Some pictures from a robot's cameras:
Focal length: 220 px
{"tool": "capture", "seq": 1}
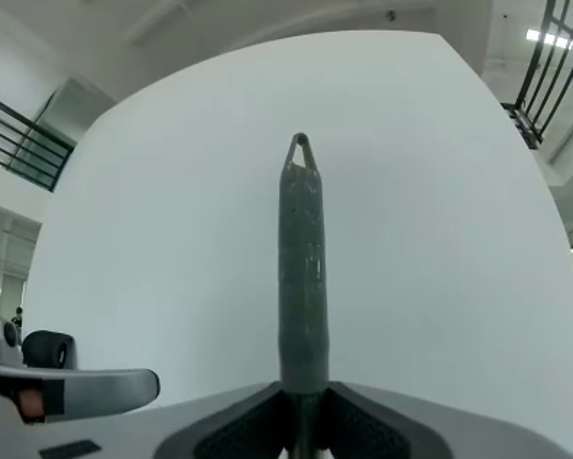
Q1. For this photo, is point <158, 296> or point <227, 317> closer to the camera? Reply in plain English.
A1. Point <227, 317>, I think.

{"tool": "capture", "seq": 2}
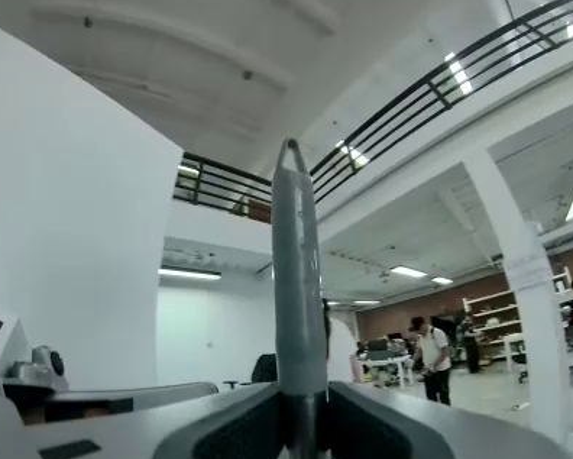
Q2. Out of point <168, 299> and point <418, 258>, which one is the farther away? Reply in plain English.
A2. Point <418, 258> is the more distant one.

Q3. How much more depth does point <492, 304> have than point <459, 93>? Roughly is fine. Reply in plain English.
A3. Around 2.07 m, I think.

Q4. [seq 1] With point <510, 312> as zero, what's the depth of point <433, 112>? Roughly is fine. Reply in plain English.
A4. 0.19 m farther.

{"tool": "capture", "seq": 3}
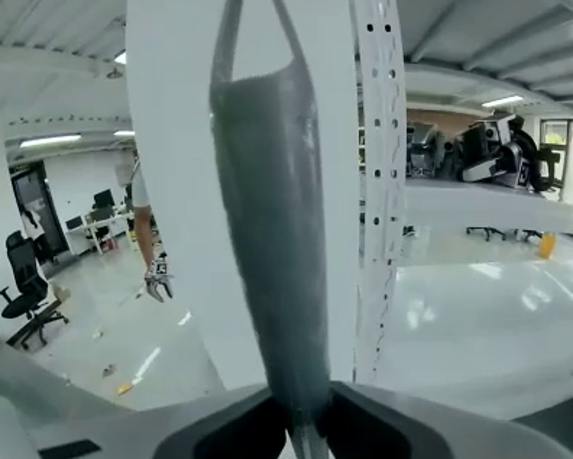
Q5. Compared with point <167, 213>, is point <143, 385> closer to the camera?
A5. No

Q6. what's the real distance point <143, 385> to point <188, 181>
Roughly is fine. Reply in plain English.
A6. Roughly 1.55 m in a straight line.

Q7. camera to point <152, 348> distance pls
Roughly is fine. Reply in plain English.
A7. Its depth is about 1.37 m.

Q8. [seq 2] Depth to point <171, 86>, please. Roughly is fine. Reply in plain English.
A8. I'd say 3.90 m.

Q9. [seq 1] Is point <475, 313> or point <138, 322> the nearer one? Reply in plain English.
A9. point <475, 313>

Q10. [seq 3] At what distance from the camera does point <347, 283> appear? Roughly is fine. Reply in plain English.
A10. 0.22 m, roughly.

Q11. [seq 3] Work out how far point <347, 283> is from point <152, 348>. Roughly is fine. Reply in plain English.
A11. roughly 1.79 m

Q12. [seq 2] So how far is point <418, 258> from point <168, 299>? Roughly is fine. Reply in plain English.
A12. Roughly 4.64 m in a straight line.

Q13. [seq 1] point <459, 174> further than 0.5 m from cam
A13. No

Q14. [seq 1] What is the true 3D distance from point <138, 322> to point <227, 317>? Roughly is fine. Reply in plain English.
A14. Roughly 0.31 m in a straight line.

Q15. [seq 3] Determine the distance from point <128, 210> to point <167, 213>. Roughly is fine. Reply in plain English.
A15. Close to 4.65 m.

